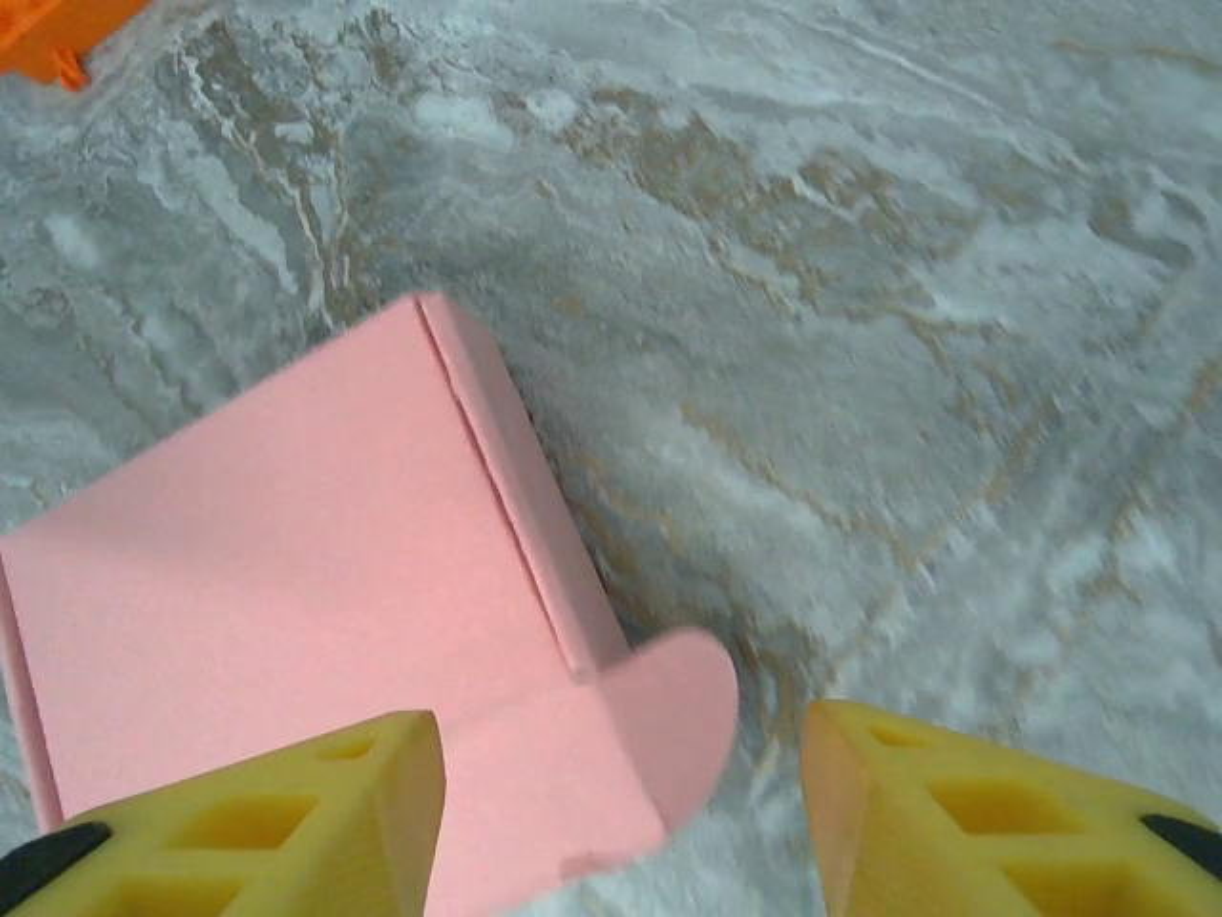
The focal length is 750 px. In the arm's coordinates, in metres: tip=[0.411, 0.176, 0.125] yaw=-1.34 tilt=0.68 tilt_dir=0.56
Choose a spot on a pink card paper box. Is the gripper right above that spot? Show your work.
Pink card paper box: at (350, 549)
Going straight down, the gripper lands at: (706, 680)
Gap right in the picture ≈ -0.083 m
Gap up in the picture ≈ 0.032 m
Picture right, in the arm's axes = (cos(yaw), sin(yaw)) = (cos(-1.34), sin(-1.34)) = (0.229, -0.973)
Picture up, in the arm's axes = (-sin(yaw), cos(yaw)) = (0.973, 0.229)
Move = gap right * picture right + gap up * picture up = -0.083 * (0.229, -0.973) + 0.032 * (0.973, 0.229) = (0.012, 0.088) m
New position = tip + move = (0.411, 0.176) + (0.012, 0.088) = (0.423, 0.264) m
Distance to move = sqrt(0.012^2 + 0.088^2) = 0.089 m
Lined up (within 0.02 m)? 0.089 >= 0.02, so no
